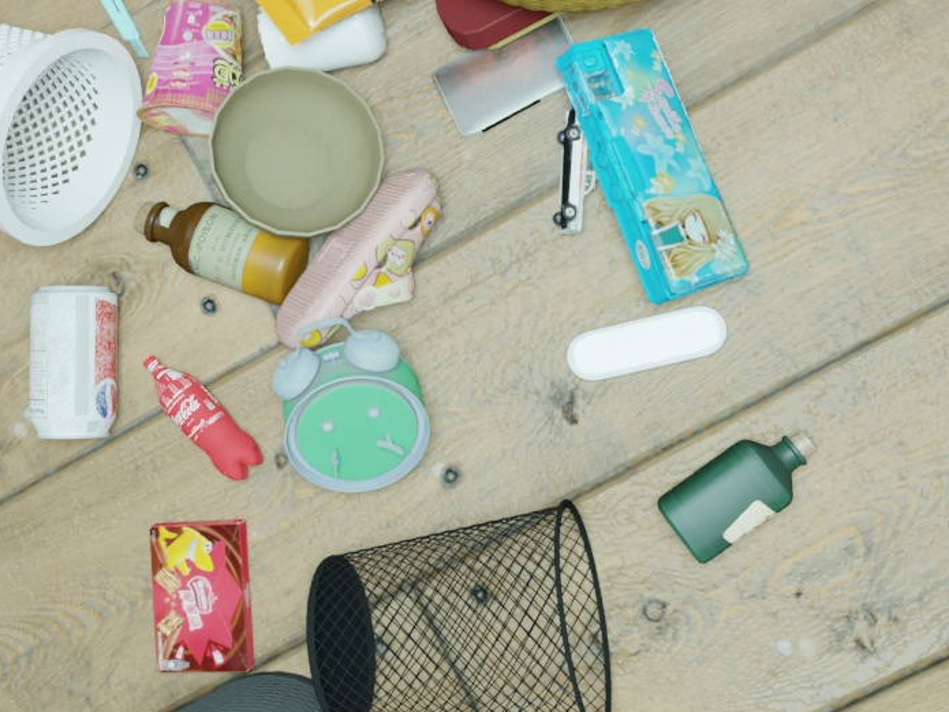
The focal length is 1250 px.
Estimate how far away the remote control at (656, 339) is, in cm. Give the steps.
Opposite edges: (566, 361), (726, 324)
Real size parallel to the image plane ≈ 14.0 cm
Size in pixels = sqrt((726 - 566)^2 + (361 - 324)^2) = 164 px
Distance from the camera = focal length * real size / size in pixels = 1250 * 14.0 / 164 = 106.7 cm
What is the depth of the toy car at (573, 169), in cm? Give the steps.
Opposite edges: (571, 106), (565, 233)
Real size parallel to the image plane ≈ 11.0 cm
Size in pixels = sqrt((571 - 565)^2 + (233 - 106)^2) = 127 px
Distance from the camera = focal length * real size / size in pixels = 1250 * 11.0 / 127 = 108.3 cm
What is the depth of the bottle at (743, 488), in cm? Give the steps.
Opposite edges: (677, 534), (810, 440)
Real size parallel to the image plane ≈ 13.3 cm
Size in pixels = sqrt((810 - 677)^2 + (534 - 440)^2) = 163 px
Distance from the camera = focal length * real size / size in pixels = 1250 * 13.3 / 163 = 102.0 cm
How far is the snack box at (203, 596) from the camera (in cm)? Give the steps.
Opposite edges: (197, 522), (206, 672)
Real size parallel to the image plane ≈ 13.6 cm
Size in pixels = sqrt((206 - 197)^2 + (672 - 522)^2) = 150 px
Distance from the camera = focal length * real size / size in pixels = 1250 * 13.6 / 150 = 113.3 cm
